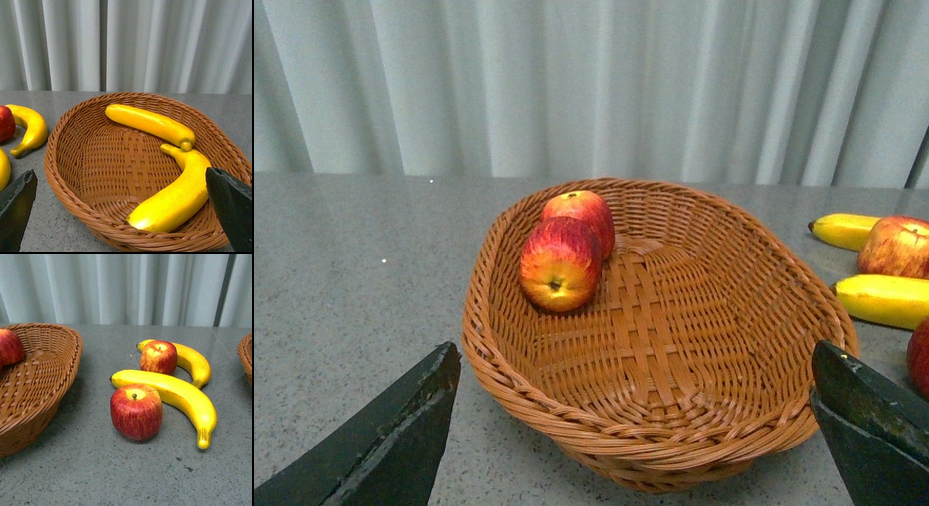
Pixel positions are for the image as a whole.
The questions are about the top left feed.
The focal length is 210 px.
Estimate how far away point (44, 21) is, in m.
0.571
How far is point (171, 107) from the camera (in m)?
0.399
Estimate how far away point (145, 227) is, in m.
0.202
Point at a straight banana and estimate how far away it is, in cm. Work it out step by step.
Position in the image: (149, 124)
Opposite edges: (108, 105), (194, 141)
Size in the image = √((194 - 108)² + (141 - 105)²) = 93 px
Physical size ≈ 17.1 cm
Distance = focal length · physical size / size in the image = 210 · 17.1 / 93 = 38.6 cm
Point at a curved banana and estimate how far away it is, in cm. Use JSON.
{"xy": [176, 194], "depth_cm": 23.3}
